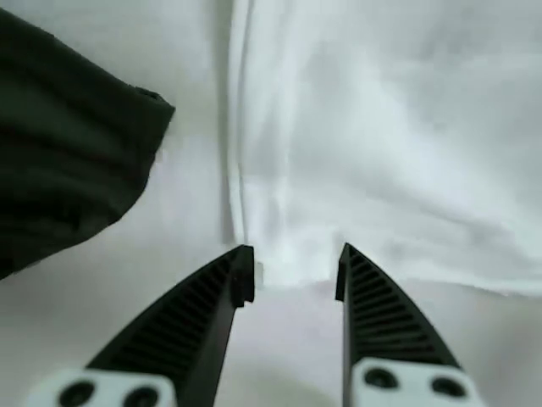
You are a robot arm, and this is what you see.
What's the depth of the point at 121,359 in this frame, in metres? 0.082 m or so.
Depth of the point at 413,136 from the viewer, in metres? Its depth is about 0.159 m.
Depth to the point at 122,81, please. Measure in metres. It's roughly 0.137 m from the lens.
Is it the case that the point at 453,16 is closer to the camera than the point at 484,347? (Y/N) Y.
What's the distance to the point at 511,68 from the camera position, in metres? Approximately 0.148 m.
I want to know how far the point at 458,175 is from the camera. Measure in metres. About 0.167 m.
